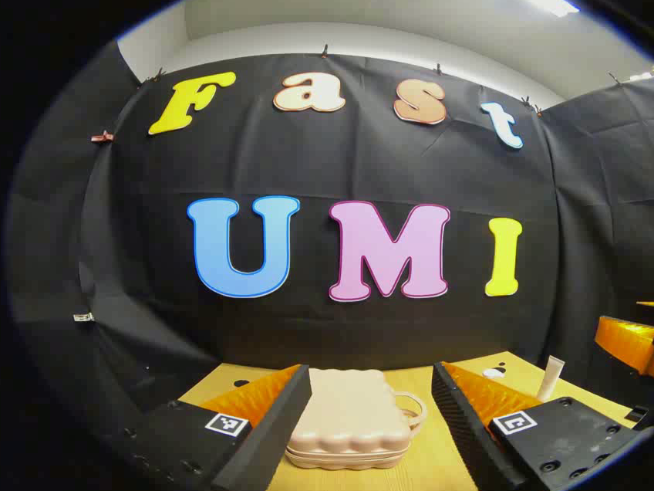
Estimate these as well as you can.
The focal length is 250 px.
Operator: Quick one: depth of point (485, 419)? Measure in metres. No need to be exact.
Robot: 0.06
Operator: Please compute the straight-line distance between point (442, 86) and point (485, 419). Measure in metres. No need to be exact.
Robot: 1.14
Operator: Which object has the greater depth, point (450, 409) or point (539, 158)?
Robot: point (539, 158)
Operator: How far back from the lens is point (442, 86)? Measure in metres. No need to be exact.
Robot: 0.74
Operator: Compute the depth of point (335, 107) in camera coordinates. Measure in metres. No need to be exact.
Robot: 0.70
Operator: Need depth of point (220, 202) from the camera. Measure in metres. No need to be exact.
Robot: 0.68
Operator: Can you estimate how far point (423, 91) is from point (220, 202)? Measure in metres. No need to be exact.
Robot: 0.85
